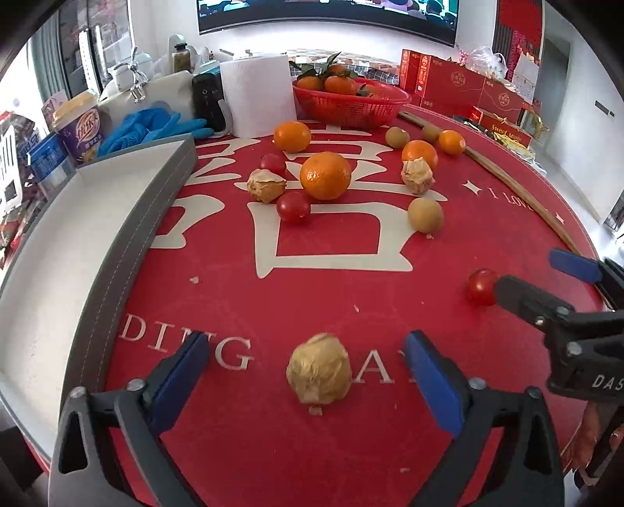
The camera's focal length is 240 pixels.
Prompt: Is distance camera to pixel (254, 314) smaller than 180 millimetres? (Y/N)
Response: Y

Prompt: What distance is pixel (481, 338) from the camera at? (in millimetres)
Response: It's 111 millimetres away.

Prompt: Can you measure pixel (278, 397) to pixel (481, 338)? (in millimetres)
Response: I'd say 120 millimetres.

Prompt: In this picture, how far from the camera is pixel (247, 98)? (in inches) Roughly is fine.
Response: Approximately 8 inches.

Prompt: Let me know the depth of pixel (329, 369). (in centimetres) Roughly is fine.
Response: About 9 centimetres from the camera.

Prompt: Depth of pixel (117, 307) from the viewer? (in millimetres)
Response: Its depth is about 118 millimetres.

